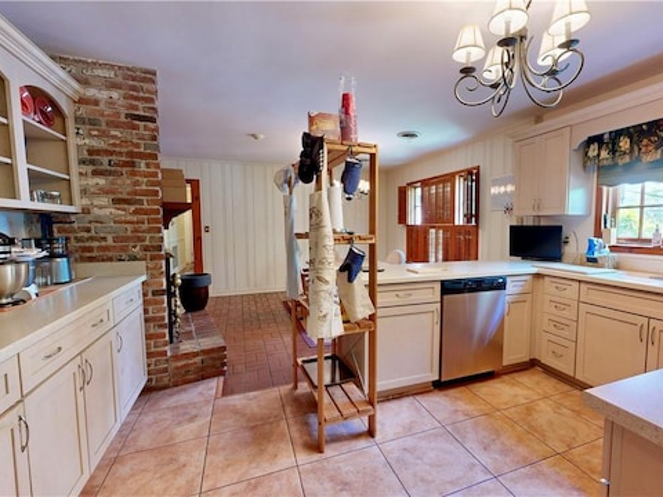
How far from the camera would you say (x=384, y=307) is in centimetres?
234

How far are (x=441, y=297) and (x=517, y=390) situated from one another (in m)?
0.94

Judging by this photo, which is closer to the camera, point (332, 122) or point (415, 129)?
point (332, 122)

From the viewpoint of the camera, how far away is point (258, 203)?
20.4 feet

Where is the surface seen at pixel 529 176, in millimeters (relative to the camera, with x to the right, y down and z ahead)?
(1948, -708, 3058)

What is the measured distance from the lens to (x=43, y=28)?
6.85 feet

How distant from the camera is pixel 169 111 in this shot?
3.44 m

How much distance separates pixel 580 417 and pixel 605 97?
254cm

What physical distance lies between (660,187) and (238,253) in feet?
18.8

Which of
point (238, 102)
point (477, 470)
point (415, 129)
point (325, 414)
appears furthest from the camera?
point (415, 129)

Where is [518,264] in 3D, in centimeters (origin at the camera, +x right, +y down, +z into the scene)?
(175, 15, 292)

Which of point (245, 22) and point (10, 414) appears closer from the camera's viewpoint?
point (10, 414)

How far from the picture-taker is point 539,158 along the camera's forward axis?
116 inches

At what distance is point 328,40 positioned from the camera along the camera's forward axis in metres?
2.03

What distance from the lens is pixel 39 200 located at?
225 cm

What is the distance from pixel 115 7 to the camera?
185cm

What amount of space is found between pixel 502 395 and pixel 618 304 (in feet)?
3.41

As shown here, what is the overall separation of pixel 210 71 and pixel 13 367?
211 cm

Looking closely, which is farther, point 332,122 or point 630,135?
point 630,135

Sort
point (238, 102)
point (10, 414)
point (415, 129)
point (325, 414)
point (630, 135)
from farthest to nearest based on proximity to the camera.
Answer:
point (415, 129), point (238, 102), point (630, 135), point (325, 414), point (10, 414)

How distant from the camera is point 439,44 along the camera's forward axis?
1997 millimetres

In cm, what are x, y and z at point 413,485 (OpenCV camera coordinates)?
(42, 118, 163)

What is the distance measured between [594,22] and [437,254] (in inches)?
143
